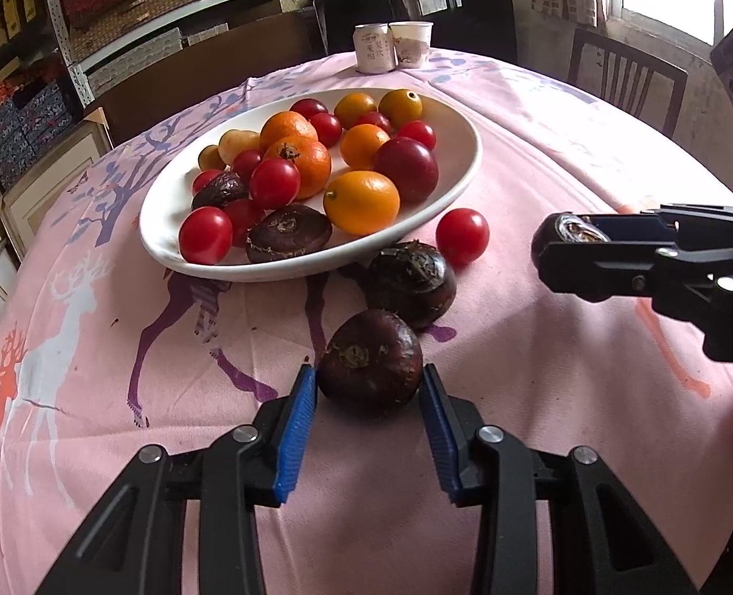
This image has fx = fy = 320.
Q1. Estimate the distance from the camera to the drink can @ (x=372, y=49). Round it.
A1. about 41 centimetres

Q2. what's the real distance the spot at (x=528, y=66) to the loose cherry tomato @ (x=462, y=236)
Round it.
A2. about 171 centimetres

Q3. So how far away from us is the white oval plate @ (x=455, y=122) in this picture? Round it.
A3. about 22 centimetres

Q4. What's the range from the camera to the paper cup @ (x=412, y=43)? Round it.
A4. about 41 centimetres

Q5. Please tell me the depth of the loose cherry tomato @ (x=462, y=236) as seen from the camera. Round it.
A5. about 16 centimetres

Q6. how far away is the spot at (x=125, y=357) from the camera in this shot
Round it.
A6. about 16 centimetres

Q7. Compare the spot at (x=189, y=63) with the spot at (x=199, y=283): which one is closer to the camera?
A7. the spot at (x=199, y=283)

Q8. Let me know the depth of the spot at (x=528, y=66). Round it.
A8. about 117 centimetres

